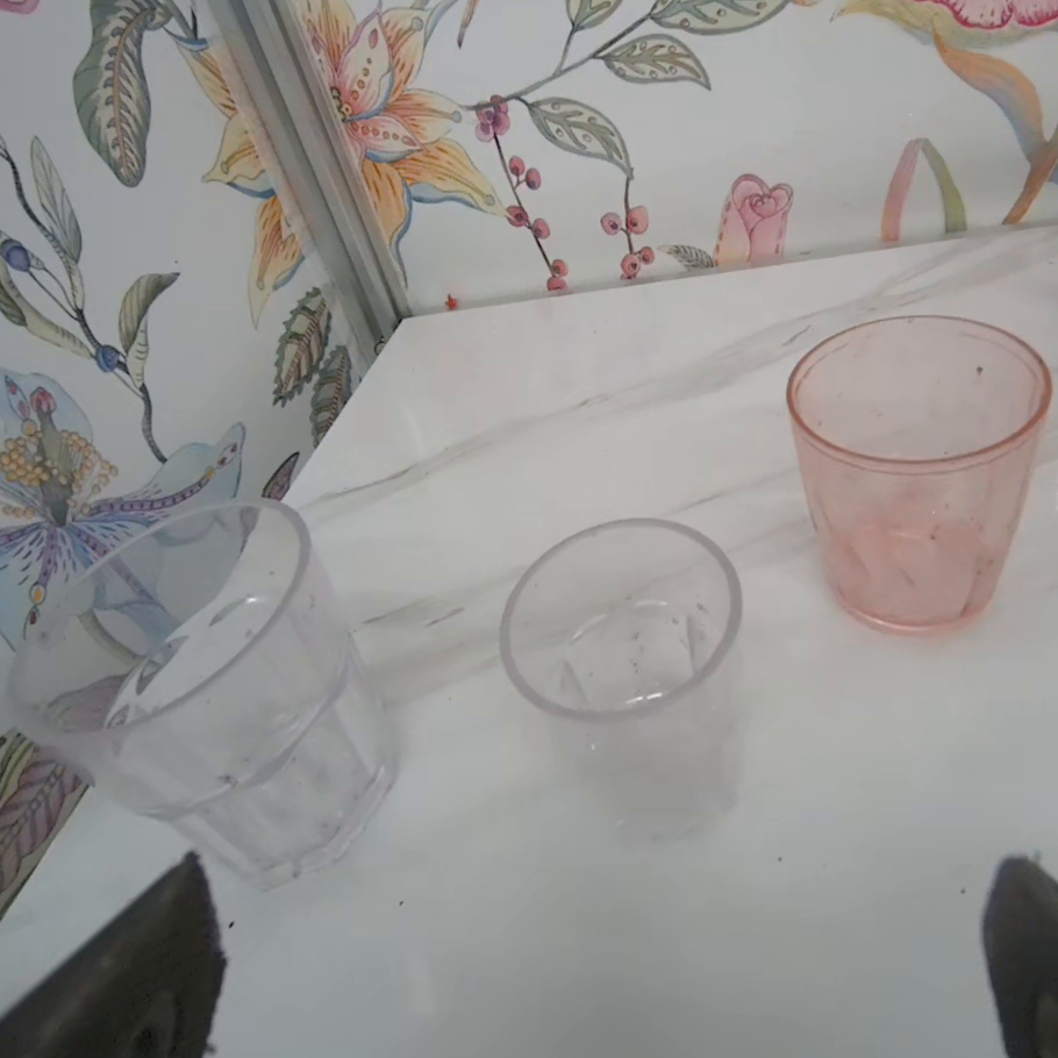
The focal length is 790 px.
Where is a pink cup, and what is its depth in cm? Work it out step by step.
Location: (917, 474)
Edges: (794, 437), (1025, 501)
Size in the image = sqrt((1025 - 794)**2 + (501 - 437)**2) = 240 px
Real size ~ 6.8 cm
Distance from the camera = focal length * real size / size in the image = 790 * 6.8 / 240 = 22.4 cm
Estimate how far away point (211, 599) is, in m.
0.26
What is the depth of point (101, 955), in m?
0.08
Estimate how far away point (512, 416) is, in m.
0.42
